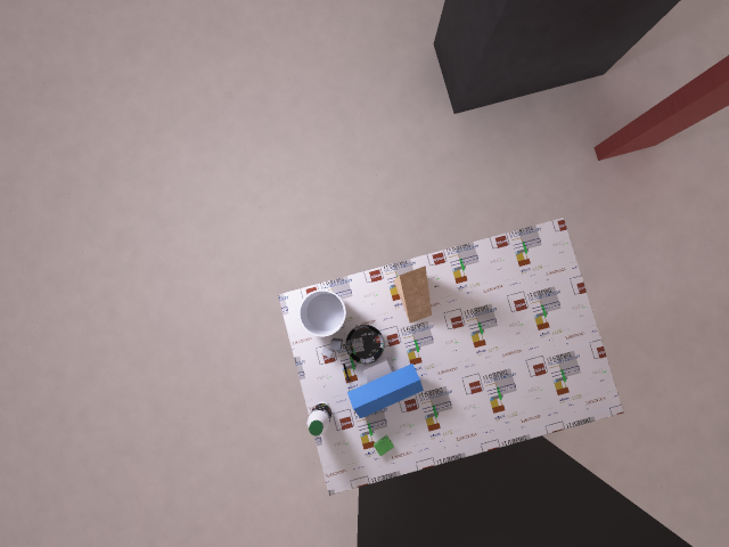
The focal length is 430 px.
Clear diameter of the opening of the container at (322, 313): 0.102 metres
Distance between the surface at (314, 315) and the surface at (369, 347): 0.159 metres
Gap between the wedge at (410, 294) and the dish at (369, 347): 0.078 metres
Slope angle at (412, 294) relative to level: 57°
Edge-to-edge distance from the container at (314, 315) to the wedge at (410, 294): 0.136 metres
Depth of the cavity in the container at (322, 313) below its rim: 0.087 metres
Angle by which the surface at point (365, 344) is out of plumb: 90°
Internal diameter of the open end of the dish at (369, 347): 0.092 metres
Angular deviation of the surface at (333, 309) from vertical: 90°
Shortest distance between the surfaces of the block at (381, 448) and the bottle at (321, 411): 0.124 metres
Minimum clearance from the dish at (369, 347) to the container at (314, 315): 0.025 metres
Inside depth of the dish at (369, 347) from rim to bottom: 0.030 metres
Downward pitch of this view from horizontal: 86°
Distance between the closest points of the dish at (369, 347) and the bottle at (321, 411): 0.128 metres
